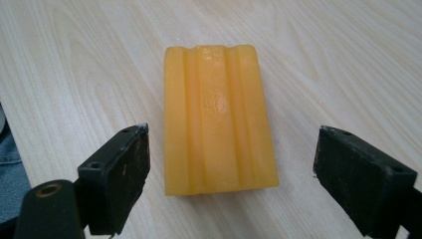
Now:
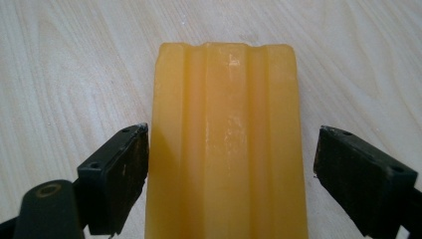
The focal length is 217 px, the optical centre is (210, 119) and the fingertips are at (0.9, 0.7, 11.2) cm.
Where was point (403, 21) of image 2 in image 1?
[328, 32]
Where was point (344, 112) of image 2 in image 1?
[297, 91]
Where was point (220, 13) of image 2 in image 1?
[204, 31]
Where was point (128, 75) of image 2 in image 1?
[142, 78]
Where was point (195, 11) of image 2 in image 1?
[186, 31]
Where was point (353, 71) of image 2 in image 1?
[300, 64]
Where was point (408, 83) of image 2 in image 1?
[337, 70]
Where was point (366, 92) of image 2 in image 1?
[310, 77]
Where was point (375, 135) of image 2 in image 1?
[320, 106]
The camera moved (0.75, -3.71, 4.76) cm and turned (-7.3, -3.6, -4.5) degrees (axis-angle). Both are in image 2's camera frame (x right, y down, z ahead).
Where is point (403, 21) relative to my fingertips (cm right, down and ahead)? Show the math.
Same point in image 1: (328, 32)
Lens distortion: small
Corrected for the turn = (328, 32) rotated by (7.3, 3.6, 4.5) degrees = (363, 5)
Disparity in x = 363 - 403 = -40 px
Pixels from centre = 363 - 210 = 153 px
Depth = (focal length * move right - pixels from centre * move ahead) / disparity = (217 * 0.75 - 153 * 4.76) / (-40) = (162.75 - 728.28) / (-40) = -565.53 / (-40) = 14.1 cm
Right of the camera = (x - centre x) * depth / focal length = (403 - 210) * 14.1 / 217 = 12.5 cm
Down from the camera = (y - centre y) * depth / focal length = (21 - 119) * 14.1 / 217 = -6.4 cm
Offset = (right, down, depth) - fingertips = (12.5, -6.4, 14.1) - (0.9, 0.7, 11.2) = (11.6, -7.1, 2.9) cm
If I closed now, would that point be between the fingertips? no
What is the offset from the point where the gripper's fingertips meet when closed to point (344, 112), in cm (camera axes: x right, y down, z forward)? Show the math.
Same point in image 1: (297, 91)
Lens distortion: small
Corrected for the turn = (297, 91) rotated by (7.3, 3.6, 4.5) degrees = (319, 69)
Disparity in y = 69 - 112 = -43 px
Pixels from centre = 69 - 119 = -50 px
Depth = (focal length * move down - pixels from centre * move ahead) / disparity = (217 * (-3.71) - (-50) * 4.76) / (-43) = (-805.07 - (-238)) / (-43) = -567.07 / (-43) = 13.2 cm
Right of the camera = (x - centre x) * depth / focal length = (344 - 210) * 13.2 / 217 = 8.2 cm
Down from the camera = (y - centre y) * depth / focal length = (112 - 119) * 13.2 / 217 = -0.4 cm
Offset = (right, down, depth) - fingertips = (8.2, -0.4, 13.2) - (0.9, 0.7, 11.2) = (7.3, -1.1, 2.0) cm
If I closed now, would that point be between the fingertips? no
